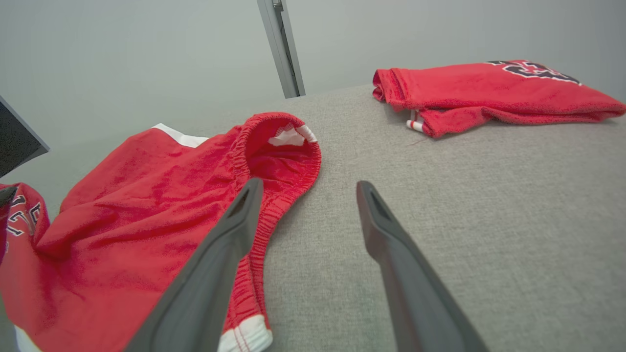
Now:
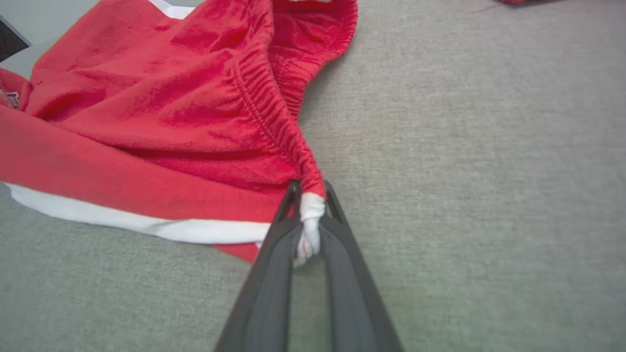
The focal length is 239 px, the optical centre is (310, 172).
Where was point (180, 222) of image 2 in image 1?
hidden
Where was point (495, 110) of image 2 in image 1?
[422, 228]
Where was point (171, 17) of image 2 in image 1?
[184, 145]
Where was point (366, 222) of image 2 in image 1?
[333, 328]
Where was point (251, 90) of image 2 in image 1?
hidden
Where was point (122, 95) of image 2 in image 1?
[148, 227]
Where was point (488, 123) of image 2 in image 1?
[417, 240]
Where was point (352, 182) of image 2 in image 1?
[323, 293]
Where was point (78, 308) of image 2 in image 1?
out of view
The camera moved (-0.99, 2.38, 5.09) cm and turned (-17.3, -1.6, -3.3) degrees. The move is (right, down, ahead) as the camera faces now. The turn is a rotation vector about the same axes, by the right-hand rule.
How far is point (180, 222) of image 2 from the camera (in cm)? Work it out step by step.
Same point in image 1: hidden, so can't triangulate
Depth ≈ 11.3 cm
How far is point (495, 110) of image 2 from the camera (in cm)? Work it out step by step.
Same point in image 1: (422, 228)
Lens distortion: small
With the camera's turn undone = (422, 228) rotated by (17.3, 1.6, 3.3) degrees = (426, 162)
Shift in x = 426 − 495 = -69 px
Pixels from centre = 426 − 310 = 116 px
Depth = (focal length × move right − pixels from centre × move ahead) / shift = (239 × (-0.99) − 116 × 5.09) / (-69) = (-236.61 − 590.44) / (-69) = -827.05 / (-69) = 12.0 cm
